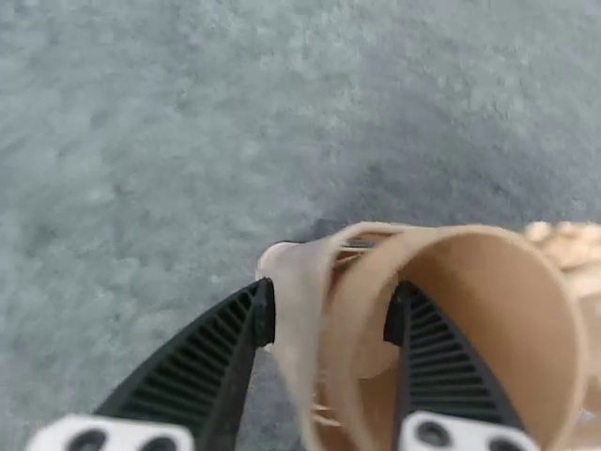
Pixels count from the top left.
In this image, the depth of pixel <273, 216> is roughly 28.9 cm.
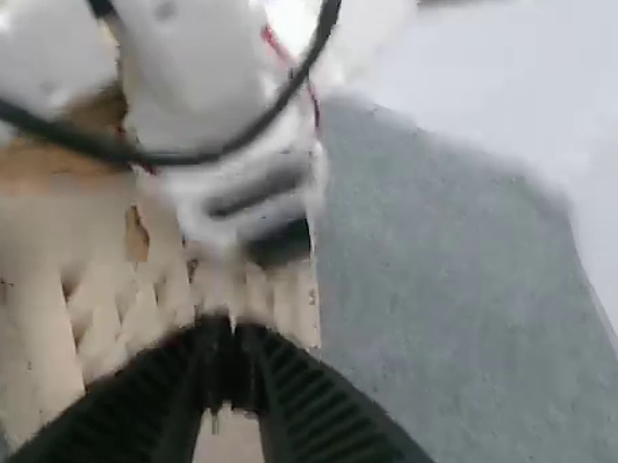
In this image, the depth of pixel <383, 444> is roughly 9.2 cm.
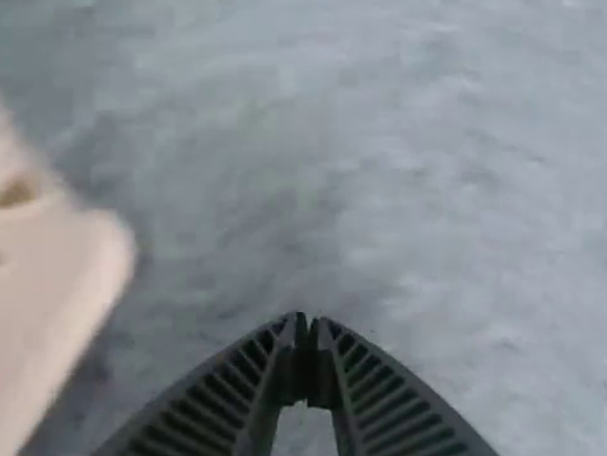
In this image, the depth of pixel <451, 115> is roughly 25.3 cm.
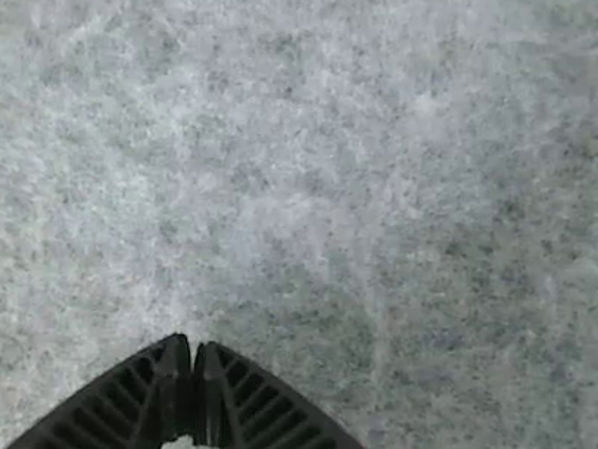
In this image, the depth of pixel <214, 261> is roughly 14.3 cm.
